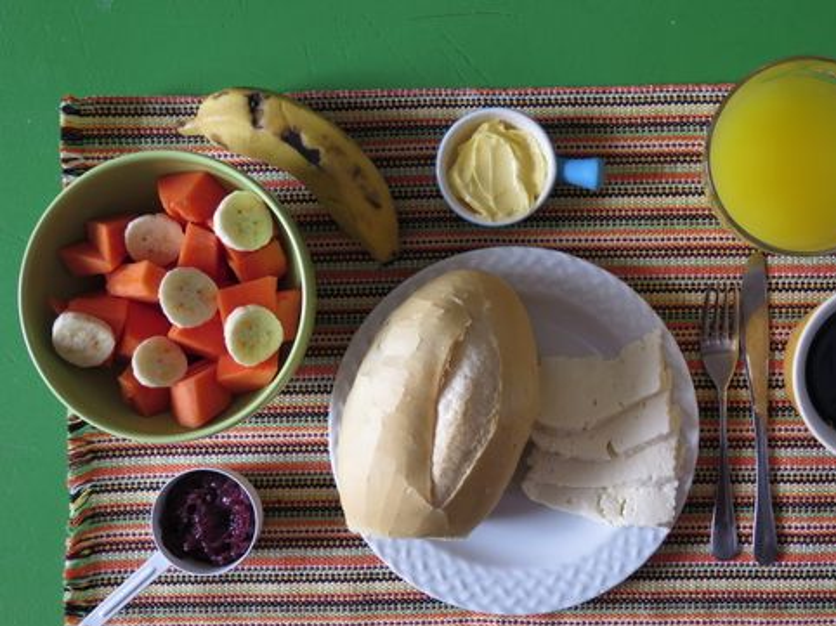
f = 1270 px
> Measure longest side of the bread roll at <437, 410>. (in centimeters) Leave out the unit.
13.6
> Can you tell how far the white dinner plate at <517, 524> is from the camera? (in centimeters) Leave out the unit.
67.6
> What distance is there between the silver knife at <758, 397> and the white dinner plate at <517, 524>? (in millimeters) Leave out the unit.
145
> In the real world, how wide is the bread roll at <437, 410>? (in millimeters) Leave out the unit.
87
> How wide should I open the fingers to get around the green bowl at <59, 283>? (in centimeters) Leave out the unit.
14.5
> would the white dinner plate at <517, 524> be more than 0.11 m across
yes
